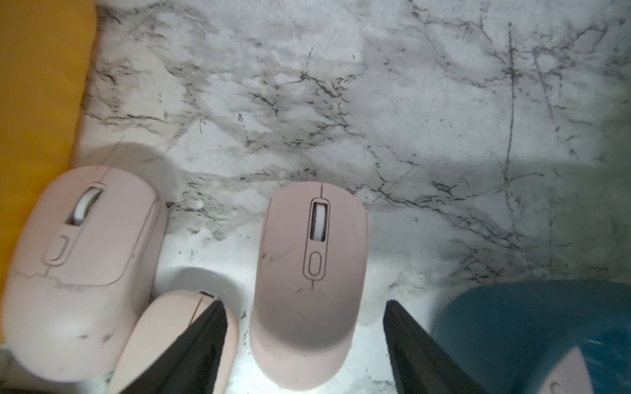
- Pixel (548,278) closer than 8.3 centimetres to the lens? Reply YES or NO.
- NO.
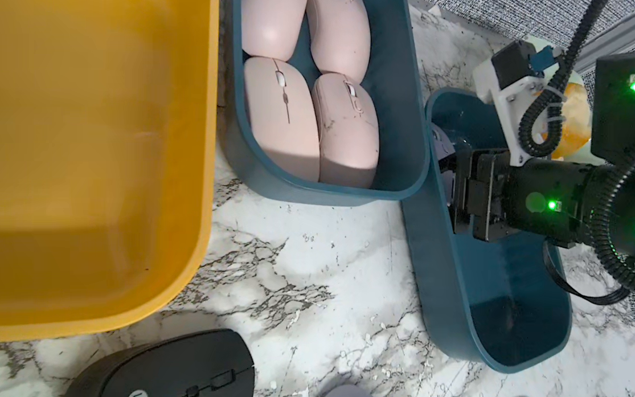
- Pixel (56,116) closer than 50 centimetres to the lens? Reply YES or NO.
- YES.
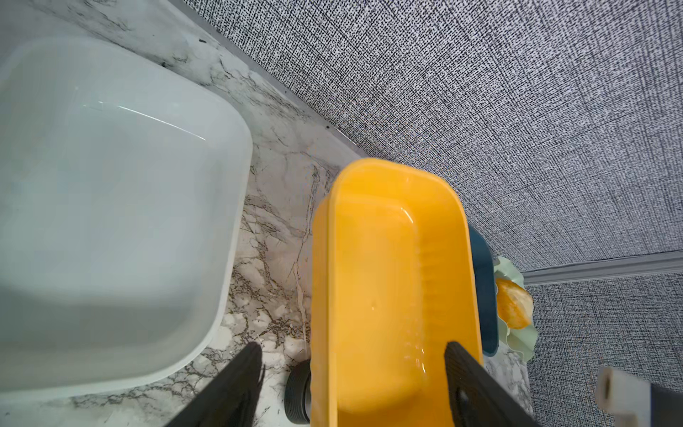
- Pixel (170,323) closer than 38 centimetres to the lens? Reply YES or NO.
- YES.
